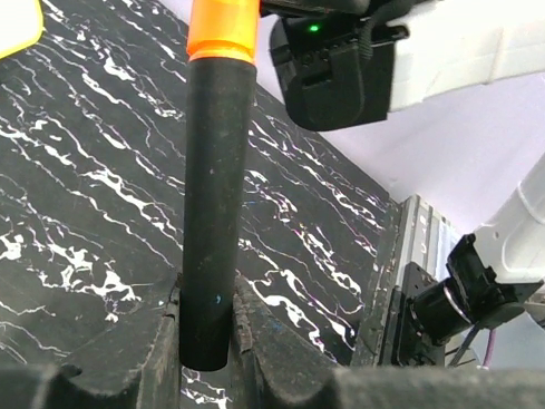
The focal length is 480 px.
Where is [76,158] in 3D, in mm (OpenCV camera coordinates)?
(-190, -44, 449)

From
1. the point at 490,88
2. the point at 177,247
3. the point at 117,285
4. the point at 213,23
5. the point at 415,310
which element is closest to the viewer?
the point at 213,23

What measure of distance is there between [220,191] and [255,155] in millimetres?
536

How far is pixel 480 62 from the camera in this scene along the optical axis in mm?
311

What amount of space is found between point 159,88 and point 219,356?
0.539 metres

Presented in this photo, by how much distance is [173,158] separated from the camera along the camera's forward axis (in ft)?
1.770

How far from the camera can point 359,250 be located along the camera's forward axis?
65.8cm

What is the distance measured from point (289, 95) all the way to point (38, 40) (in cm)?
38.2

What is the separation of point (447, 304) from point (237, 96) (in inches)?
21.25

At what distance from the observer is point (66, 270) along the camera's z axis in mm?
368

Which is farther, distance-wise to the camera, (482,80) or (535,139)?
(535,139)

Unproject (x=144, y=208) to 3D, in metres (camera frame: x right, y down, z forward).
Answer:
(-0.127, 0.004, 0.464)

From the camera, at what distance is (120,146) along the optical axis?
49.9 centimetres

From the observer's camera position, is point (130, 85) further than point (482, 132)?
No

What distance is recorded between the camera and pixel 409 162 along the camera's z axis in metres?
0.824

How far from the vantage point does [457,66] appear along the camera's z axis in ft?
1.009

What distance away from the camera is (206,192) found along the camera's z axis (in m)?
0.116

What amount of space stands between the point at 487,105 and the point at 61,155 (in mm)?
607

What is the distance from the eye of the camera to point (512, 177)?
80.2 centimetres

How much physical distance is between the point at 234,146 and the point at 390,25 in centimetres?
19.7

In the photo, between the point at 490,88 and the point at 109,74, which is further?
the point at 490,88

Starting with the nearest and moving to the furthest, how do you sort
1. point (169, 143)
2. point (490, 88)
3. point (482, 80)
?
1. point (482, 80)
2. point (169, 143)
3. point (490, 88)

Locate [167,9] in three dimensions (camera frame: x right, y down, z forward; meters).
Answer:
(-0.169, -0.313, 0.768)
